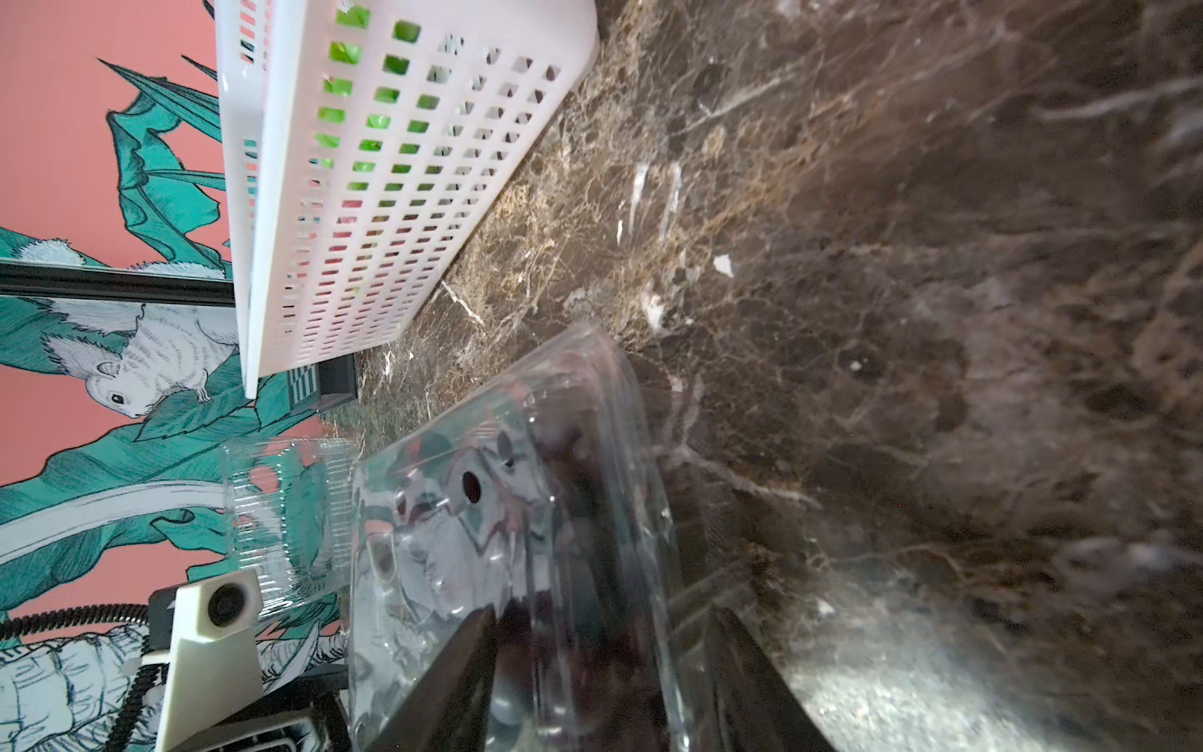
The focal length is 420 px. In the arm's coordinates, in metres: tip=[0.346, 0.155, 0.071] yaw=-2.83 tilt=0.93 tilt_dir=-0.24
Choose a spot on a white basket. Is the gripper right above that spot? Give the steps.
White basket: pixel (395, 145)
Going straight down, the gripper lands at: (739, 555)
Error right in the picture ~ -0.095 m
Error up in the picture ~ 0.130 m
Picture right, in the arm's axes = (cos(yaw), sin(yaw)) = (cos(-2.83), sin(-2.83)) = (-0.952, -0.307)
Picture up, in the arm's axes = (-sin(yaw), cos(yaw)) = (0.307, -0.952)
Move = error right * picture right + error up * picture up = -0.095 * (-0.952, -0.307) + 0.130 * (0.307, -0.952) = (0.130, -0.095) m
Goal = tip + move = (0.346, 0.155) + (0.130, -0.095) = (0.476, 0.060) m
Distance to move = sqrt(0.130**2 + (-0.095)**2) = 0.161 m
Lined up (within 0.02 m)? 0.161 >= 0.02, so no
